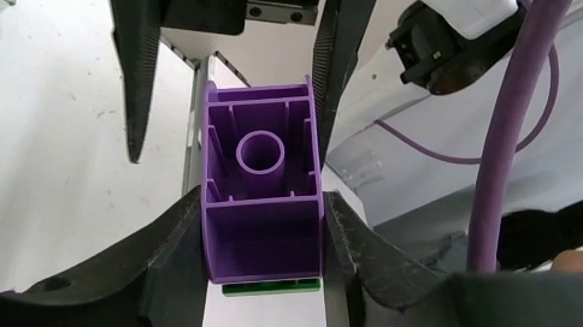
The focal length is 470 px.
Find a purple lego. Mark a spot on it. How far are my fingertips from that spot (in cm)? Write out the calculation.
Where the fingertips would meet: at (266, 199), depth ≈ 14.9 cm
Purple lego: at (261, 253), depth ≈ 13.3 cm
Ahead = object depth − fingertip depth = 13.3 − 14.9 = -1.6 cm
Right of the fingertips ≈ -0.1 cm
Down from the fingertips ≈ 1.3 cm
Distance = √(ahead² + right² + down²) = √((-1.6)² + (-0.1)² + 1.3²) = 2.1 cm
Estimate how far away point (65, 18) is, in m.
0.593
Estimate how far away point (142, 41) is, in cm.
17.1
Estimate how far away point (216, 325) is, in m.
0.562
